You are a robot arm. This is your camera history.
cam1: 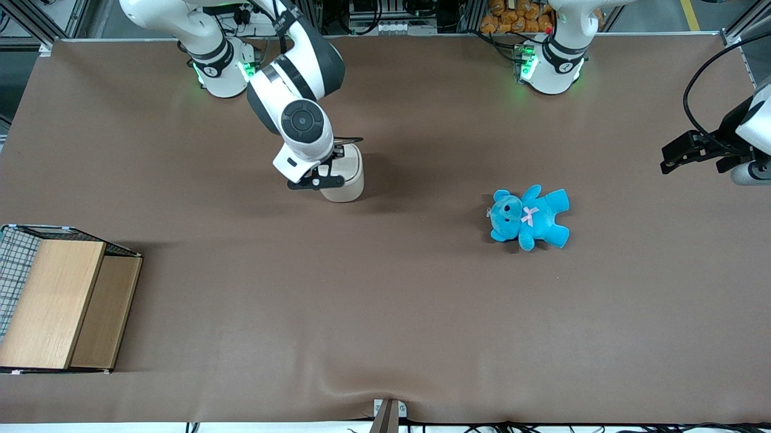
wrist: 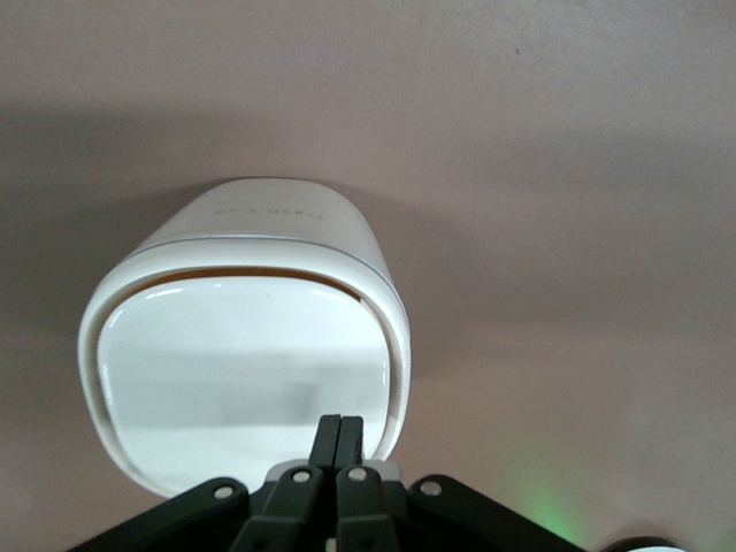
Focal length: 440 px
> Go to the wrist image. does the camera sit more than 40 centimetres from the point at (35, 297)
no
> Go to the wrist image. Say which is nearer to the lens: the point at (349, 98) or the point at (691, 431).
the point at (349, 98)
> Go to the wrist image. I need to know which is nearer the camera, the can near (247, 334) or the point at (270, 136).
the can near (247, 334)
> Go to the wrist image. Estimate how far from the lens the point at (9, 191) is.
about 25.8 centimetres
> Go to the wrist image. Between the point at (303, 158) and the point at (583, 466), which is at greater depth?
the point at (583, 466)
